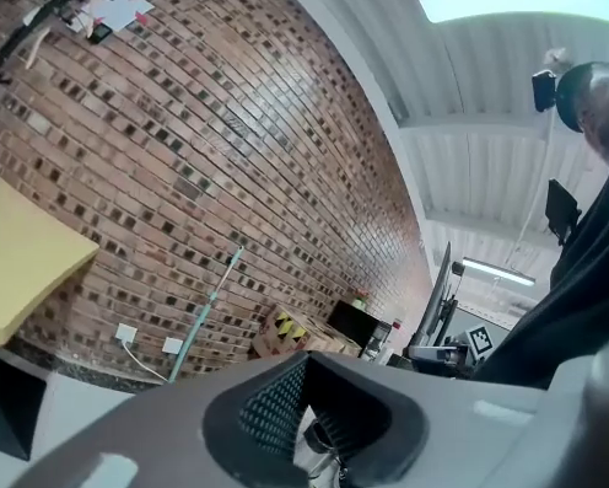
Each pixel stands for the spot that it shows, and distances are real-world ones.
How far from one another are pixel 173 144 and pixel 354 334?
5.281ft

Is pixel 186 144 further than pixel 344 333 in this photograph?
No

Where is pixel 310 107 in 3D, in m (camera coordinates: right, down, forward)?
(0.031, -0.819, 0.987)

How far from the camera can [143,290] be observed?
25.70 inches

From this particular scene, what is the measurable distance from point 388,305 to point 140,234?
8.806 ft

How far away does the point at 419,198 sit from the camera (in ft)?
7.355

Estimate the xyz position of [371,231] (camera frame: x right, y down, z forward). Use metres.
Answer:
(0.610, -0.117, 1.637)

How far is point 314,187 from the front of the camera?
1136 mm

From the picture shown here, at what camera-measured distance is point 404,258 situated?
7.584 ft

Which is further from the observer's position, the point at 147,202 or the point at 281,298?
the point at 281,298

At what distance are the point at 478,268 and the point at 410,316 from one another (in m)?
1.639

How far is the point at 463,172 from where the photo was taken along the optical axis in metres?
1.736

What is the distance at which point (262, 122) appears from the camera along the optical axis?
84.6 centimetres

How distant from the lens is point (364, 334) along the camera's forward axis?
127.0cm

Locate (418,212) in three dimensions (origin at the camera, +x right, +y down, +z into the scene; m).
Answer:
(1.546, -0.458, 2.294)

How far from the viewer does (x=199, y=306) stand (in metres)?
0.831

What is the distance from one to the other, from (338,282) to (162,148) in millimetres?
1412

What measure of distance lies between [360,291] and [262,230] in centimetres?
111.7

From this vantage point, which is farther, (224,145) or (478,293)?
(478,293)

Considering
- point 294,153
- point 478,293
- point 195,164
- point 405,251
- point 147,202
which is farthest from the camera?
point 478,293

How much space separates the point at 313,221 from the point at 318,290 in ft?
1.720

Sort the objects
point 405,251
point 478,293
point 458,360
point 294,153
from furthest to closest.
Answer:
point 478,293 > point 405,251 > point 294,153 > point 458,360

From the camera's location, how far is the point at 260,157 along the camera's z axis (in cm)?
88.7
